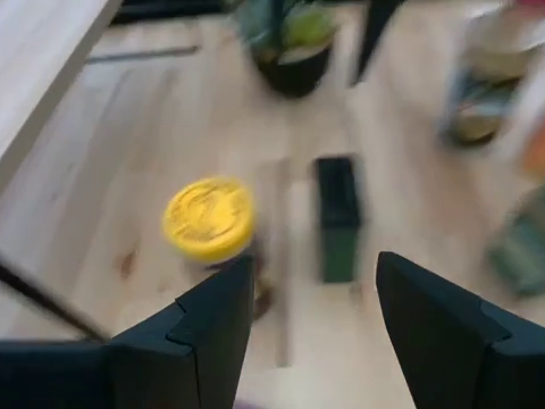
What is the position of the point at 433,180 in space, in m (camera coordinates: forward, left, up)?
(0.333, -0.148, 0.023)

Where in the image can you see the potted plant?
(288, 41)

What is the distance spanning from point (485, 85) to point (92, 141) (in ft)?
1.298

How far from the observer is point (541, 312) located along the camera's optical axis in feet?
0.824

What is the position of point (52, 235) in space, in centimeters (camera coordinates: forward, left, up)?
(34.3, 20.2, -2.9)

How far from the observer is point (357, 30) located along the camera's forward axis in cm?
50.6

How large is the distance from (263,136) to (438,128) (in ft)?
0.596

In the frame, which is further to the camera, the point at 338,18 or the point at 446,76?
the point at 338,18

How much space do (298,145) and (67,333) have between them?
10.26 inches

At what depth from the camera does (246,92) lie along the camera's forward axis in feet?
1.456

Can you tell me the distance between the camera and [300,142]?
0.382 m

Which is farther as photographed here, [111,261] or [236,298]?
[111,261]

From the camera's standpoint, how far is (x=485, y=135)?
32.1 cm

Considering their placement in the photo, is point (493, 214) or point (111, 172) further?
point (111, 172)

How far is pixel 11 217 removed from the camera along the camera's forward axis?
362 millimetres

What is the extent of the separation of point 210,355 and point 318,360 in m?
0.207

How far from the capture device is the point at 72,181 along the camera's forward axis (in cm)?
38.3

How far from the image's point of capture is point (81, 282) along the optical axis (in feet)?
1.015
